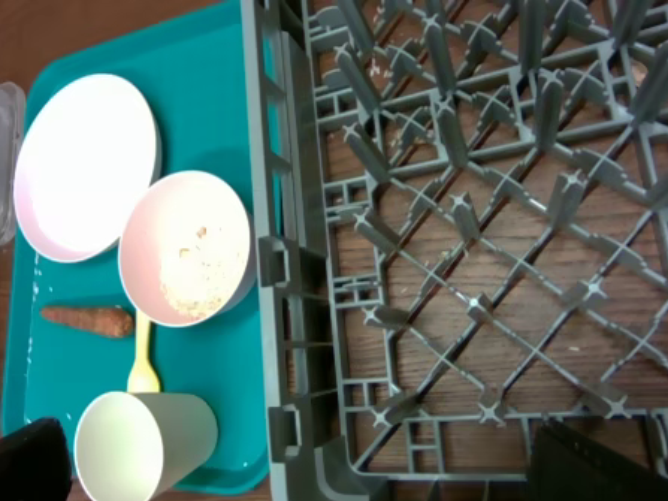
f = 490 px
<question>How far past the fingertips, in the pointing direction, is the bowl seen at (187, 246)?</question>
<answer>30.8 cm</answer>
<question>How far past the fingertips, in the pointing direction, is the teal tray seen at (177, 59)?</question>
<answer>42.9 cm</answer>
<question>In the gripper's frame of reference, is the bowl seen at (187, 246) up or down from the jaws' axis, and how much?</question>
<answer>8.3 cm down</answer>
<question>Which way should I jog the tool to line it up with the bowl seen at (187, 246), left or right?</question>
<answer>Left</answer>
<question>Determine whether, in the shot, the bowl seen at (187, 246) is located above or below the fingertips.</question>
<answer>Above</answer>
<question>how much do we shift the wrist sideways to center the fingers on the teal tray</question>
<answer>11.9 cm to the left</answer>
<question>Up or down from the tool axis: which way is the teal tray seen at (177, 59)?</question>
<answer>Up</answer>
